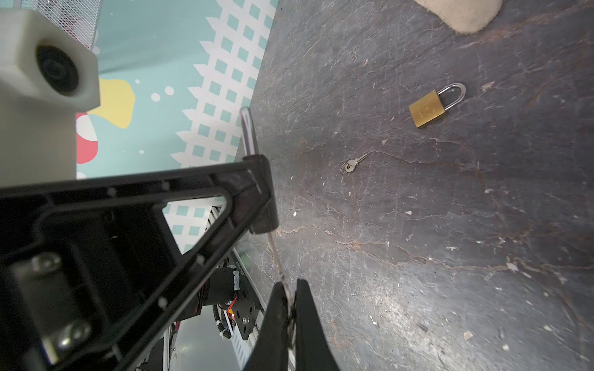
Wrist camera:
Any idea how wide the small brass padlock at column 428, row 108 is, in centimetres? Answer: 2.2 cm
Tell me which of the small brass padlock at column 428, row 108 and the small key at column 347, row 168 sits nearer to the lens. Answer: the small brass padlock
